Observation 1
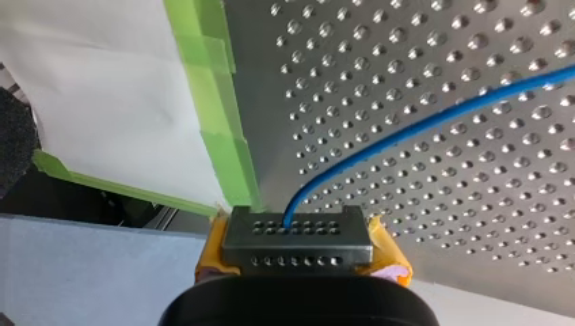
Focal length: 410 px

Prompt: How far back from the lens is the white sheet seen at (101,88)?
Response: 37.0 cm

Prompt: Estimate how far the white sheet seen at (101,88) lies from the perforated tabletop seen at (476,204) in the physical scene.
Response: 32.8 cm

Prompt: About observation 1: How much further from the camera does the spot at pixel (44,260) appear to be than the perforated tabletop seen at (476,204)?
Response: 25.6 cm

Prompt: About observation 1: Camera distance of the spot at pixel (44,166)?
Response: 54.5 cm

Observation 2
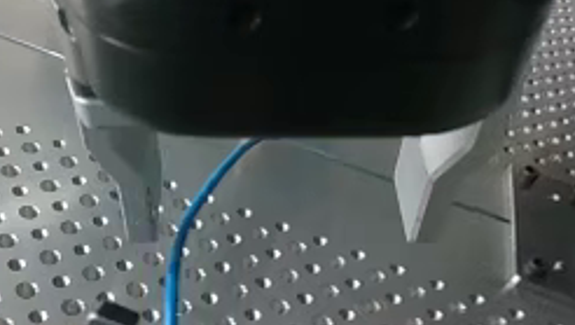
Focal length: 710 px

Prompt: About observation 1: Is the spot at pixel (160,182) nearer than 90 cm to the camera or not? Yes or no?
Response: yes

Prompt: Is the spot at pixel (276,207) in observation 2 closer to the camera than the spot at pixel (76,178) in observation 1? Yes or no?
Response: yes

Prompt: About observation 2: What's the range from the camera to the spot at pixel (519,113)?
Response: 50.2 cm

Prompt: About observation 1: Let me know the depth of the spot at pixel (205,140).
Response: 35.7 cm

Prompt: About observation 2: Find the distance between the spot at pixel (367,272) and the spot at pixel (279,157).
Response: 8.6 cm

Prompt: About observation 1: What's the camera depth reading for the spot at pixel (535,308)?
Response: 38.0 cm

